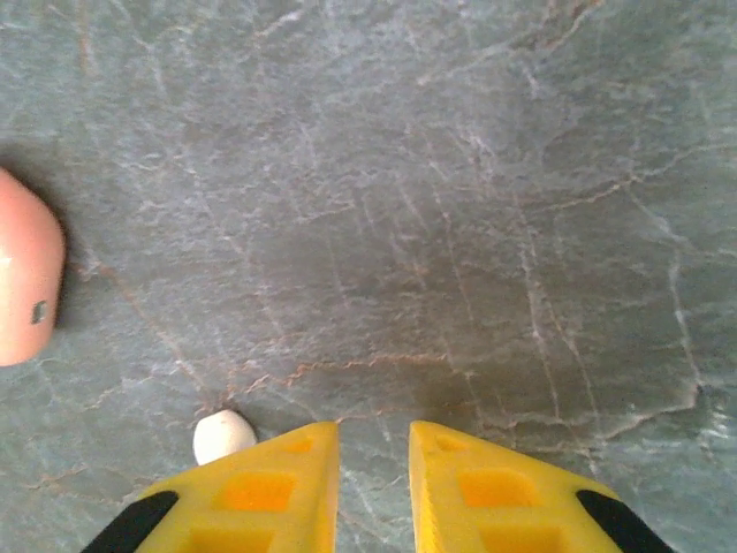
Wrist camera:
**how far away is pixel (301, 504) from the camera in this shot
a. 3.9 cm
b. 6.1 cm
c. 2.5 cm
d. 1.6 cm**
b. 6.1 cm

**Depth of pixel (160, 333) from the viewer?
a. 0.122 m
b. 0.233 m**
a. 0.122 m

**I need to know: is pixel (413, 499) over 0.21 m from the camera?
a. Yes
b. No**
b. No

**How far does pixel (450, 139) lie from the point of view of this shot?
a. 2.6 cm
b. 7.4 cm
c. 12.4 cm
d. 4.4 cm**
b. 7.4 cm

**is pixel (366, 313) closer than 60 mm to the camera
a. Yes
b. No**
b. No

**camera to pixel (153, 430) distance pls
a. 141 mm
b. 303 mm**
a. 141 mm

